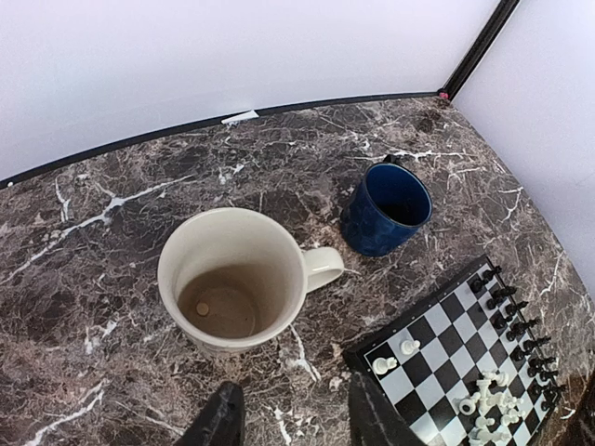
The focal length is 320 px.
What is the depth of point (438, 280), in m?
0.40
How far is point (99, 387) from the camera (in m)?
0.24
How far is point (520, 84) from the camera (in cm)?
56.8
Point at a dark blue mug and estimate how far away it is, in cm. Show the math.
Pixel: (395, 204)
Edge pixels: (348, 244), (416, 176)
Apparent span = sqrt((416 - 348)^2 + (244 - 176)^2) = 96 px
Actual span: about 11.6 cm
Distance from the camera = focal length * actual span / apparent span = 320 * 11.6 / 96 = 38.7 cm
